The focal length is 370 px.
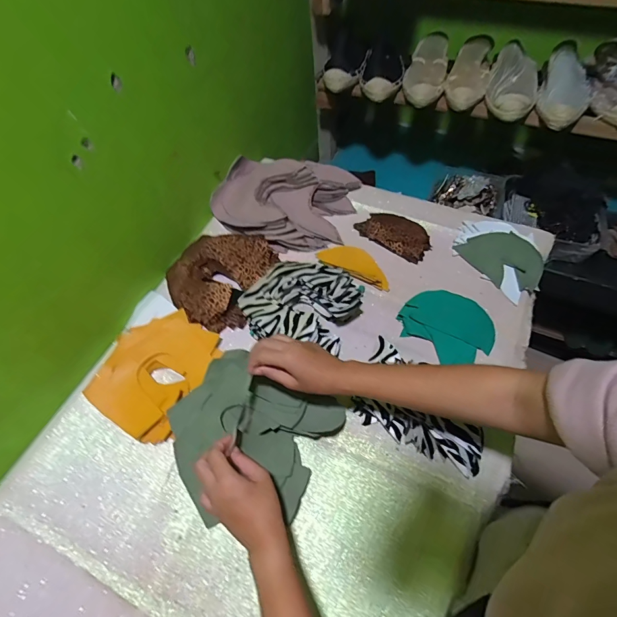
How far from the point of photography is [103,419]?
56.4cm

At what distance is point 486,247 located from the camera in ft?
2.19

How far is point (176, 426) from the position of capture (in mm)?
504

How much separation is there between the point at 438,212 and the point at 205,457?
601mm

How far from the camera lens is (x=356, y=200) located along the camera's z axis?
778mm

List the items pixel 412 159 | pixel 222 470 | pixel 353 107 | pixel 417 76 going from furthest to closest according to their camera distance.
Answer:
pixel 412 159
pixel 353 107
pixel 417 76
pixel 222 470

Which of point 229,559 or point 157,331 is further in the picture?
point 157,331

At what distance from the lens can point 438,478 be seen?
1.632ft

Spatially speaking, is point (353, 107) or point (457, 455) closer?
point (457, 455)

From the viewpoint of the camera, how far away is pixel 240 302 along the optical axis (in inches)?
24.10

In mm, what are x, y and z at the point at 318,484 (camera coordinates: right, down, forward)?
(14, 236, 502)

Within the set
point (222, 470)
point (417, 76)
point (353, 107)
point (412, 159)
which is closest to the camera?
point (222, 470)

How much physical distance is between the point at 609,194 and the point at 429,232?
21.22 inches

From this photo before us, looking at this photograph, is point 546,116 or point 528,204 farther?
point 528,204

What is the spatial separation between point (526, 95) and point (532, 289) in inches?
14.01

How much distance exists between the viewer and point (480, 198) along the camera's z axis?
2.780ft

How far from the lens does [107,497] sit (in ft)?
1.68

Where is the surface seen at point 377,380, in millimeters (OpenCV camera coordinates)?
(80, 83, 436)

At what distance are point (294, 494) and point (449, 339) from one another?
1.074ft

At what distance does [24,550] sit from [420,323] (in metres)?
0.63

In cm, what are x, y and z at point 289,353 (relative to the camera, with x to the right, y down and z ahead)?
(-2.3, 5.5, 45.9)

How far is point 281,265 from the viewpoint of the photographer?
0.65 m

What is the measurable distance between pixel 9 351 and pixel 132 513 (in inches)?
10.59
